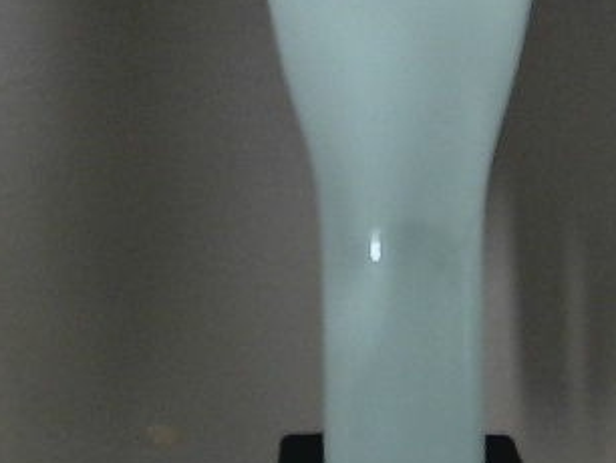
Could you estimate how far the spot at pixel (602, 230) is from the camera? 8.6 inches
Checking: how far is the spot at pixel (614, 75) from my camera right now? 8.0 inches
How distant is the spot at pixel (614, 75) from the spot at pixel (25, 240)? 5.7 inches
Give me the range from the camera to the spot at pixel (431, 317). 5.3 inches
